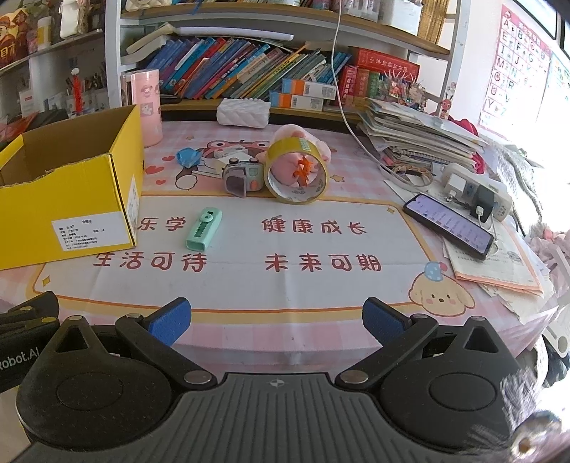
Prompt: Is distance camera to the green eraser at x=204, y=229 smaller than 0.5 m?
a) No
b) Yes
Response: b)

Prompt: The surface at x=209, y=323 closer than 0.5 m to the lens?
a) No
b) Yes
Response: b)

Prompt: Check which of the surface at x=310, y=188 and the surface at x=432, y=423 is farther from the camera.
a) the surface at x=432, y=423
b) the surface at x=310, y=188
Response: b)

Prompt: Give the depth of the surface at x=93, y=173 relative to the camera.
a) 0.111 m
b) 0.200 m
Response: b)

